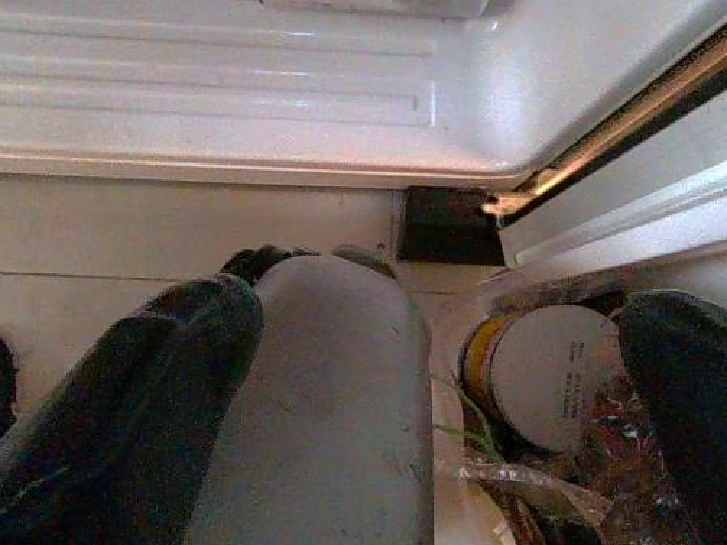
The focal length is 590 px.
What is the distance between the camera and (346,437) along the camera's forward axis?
0.113m

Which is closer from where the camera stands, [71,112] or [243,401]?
[243,401]

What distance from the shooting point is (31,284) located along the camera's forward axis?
21.53 inches

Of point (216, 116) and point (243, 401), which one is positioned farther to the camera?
point (216, 116)

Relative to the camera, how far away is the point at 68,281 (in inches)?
21.52

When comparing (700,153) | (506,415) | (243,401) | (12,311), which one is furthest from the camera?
(12,311)

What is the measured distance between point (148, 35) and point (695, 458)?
40.9 cm

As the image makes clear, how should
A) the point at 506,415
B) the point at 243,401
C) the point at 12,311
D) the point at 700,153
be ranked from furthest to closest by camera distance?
the point at 12,311 → the point at 506,415 → the point at 700,153 → the point at 243,401

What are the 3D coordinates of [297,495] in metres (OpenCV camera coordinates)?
(-0.011, 0.037, 0.099)

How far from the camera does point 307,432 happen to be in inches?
4.29

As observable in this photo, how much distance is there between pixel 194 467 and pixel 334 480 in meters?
0.030

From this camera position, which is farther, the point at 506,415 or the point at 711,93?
the point at 506,415

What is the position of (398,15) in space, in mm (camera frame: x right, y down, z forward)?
(24, -181, 401)

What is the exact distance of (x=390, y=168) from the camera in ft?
1.277

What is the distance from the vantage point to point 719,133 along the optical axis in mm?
163

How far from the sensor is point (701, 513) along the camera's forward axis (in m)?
0.080

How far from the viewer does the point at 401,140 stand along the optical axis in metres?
0.391

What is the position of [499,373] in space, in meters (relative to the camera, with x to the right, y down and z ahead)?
(0.076, 0.056, 0.327)

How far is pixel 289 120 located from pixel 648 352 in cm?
33.6

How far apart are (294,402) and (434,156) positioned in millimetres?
299

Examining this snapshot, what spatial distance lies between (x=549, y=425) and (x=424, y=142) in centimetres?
19.6

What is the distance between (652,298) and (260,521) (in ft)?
0.239

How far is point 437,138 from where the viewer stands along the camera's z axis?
1.290 ft
